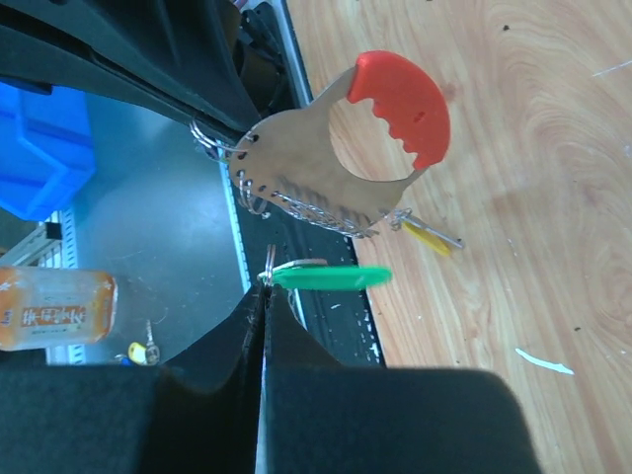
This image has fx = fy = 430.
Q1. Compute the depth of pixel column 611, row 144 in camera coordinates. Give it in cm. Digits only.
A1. 28.2

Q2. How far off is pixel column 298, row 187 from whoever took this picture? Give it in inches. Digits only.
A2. 7.0

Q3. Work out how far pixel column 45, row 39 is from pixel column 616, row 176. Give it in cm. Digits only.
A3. 31.6

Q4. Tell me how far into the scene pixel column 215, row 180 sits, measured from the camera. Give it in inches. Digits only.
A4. 18.9

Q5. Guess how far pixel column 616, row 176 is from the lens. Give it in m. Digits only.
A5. 0.279

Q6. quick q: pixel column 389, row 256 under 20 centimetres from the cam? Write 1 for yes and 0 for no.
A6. 0

